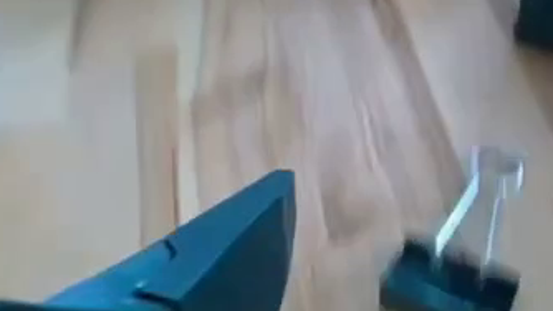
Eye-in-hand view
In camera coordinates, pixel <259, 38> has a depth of 210mm.
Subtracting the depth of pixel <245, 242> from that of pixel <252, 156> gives 105mm.
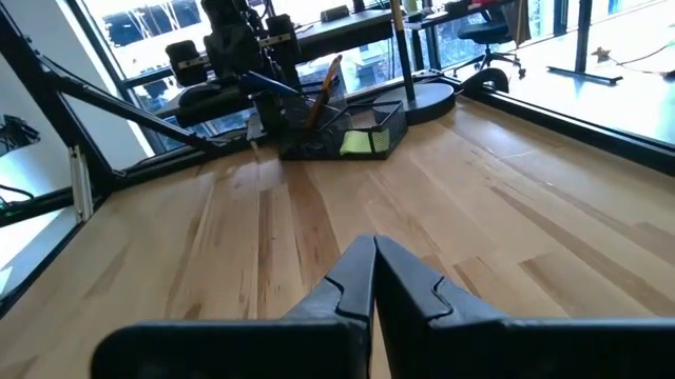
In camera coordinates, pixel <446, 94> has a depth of 616mm.
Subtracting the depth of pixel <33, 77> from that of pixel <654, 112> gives 1612mm.
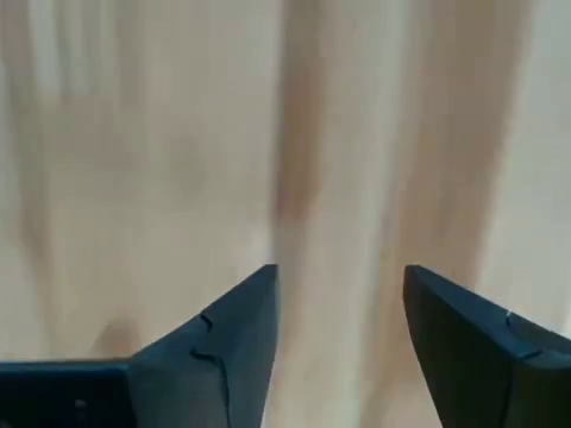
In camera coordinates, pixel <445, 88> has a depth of 141mm.
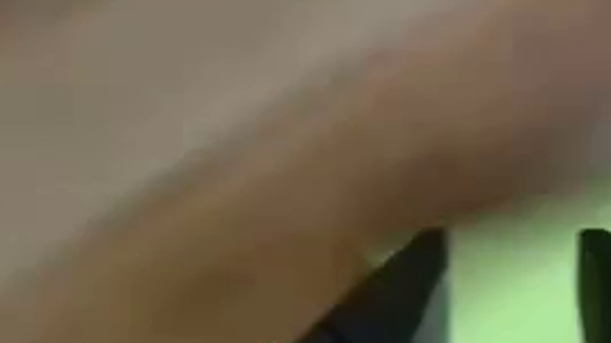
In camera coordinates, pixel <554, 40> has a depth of 157mm.
